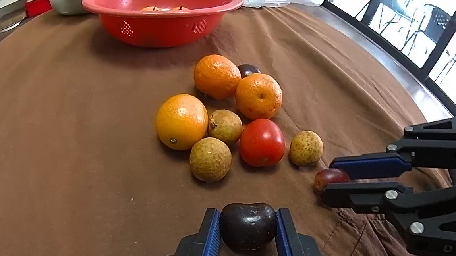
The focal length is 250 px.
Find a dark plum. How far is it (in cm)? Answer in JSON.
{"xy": [248, 227], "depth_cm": 11.0}
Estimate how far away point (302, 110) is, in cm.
22.7
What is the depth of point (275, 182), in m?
0.169
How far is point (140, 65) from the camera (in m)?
0.218
